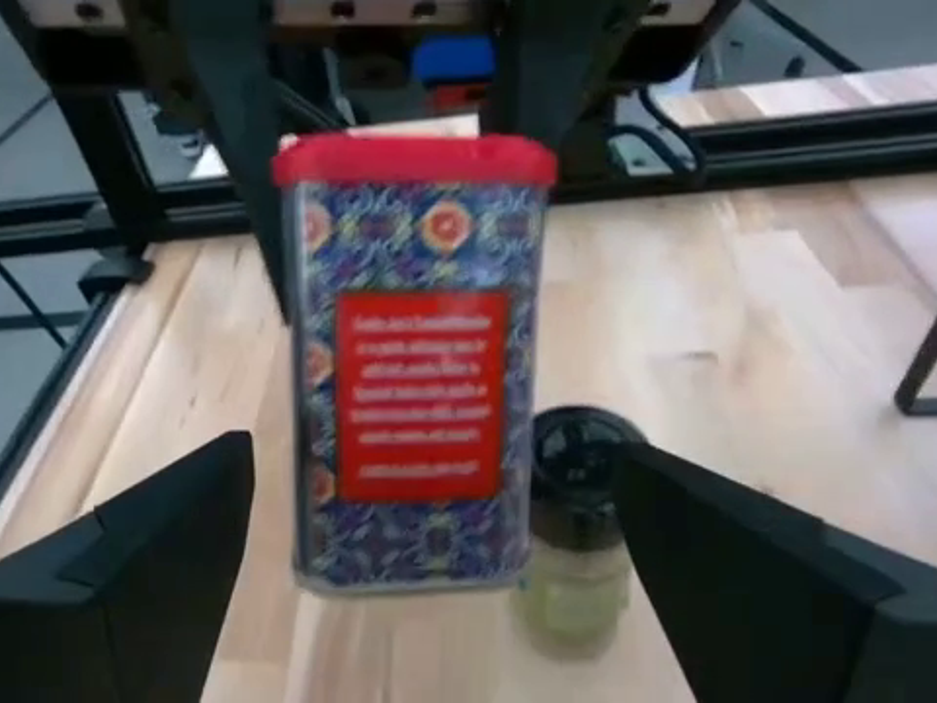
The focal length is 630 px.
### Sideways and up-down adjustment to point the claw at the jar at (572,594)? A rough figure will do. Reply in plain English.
Needs 56 mm to the right and 95 mm down to point at the jar at (572,594).

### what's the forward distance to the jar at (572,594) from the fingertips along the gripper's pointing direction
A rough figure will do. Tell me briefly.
76 mm or so.

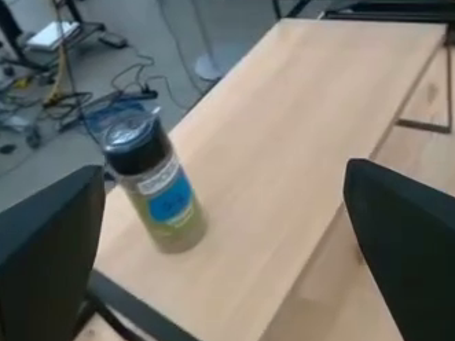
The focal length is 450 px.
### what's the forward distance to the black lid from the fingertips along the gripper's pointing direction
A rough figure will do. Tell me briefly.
166 mm or so.

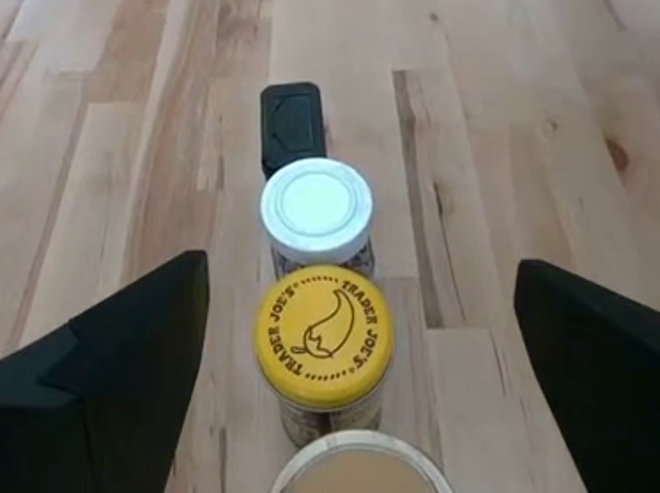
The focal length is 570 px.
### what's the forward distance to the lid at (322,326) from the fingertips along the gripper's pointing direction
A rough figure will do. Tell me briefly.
69 mm or so.

